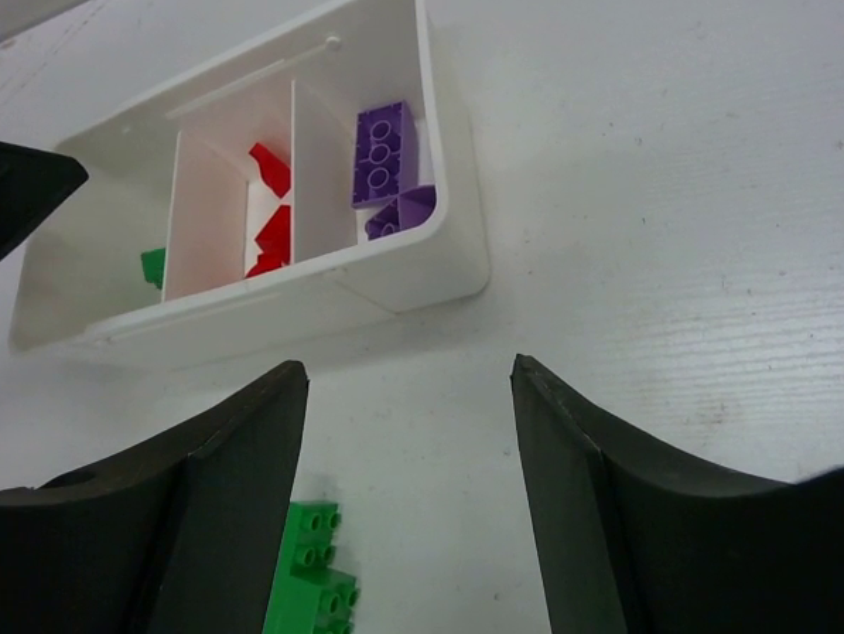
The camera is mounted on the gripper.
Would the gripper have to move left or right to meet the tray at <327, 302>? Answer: Left
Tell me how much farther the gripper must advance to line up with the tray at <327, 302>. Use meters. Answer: 0.091 m
